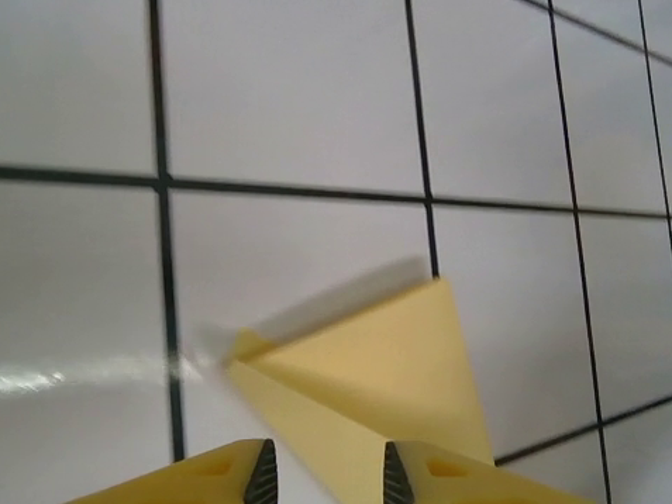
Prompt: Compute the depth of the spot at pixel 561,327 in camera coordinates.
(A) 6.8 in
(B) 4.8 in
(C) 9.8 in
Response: C

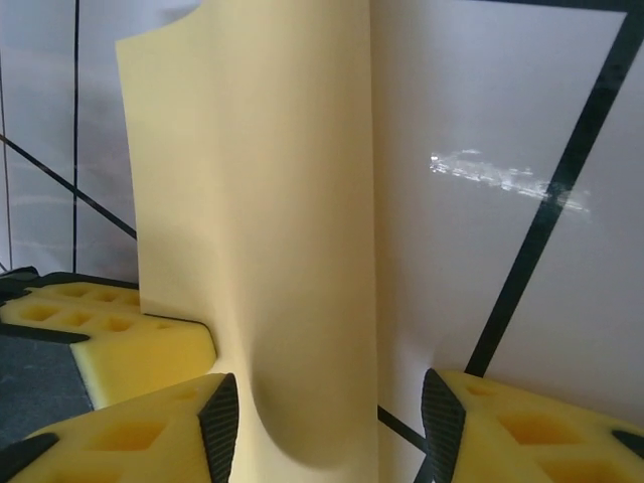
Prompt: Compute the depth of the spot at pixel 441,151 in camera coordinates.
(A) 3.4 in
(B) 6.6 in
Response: A

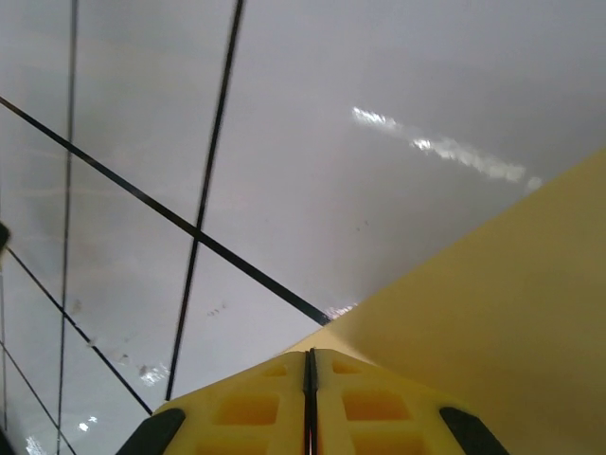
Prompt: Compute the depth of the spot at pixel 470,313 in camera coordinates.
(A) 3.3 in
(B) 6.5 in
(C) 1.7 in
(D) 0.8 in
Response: A

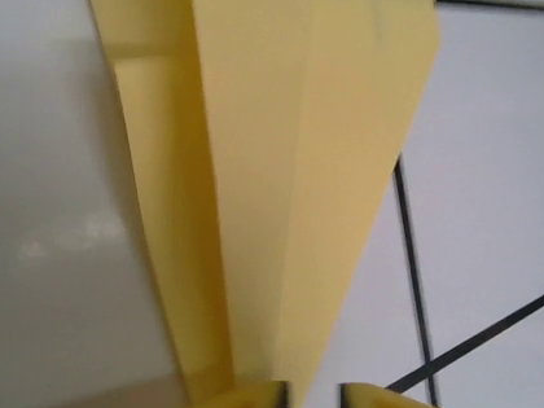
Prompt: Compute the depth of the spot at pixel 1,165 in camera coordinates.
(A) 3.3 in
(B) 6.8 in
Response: A

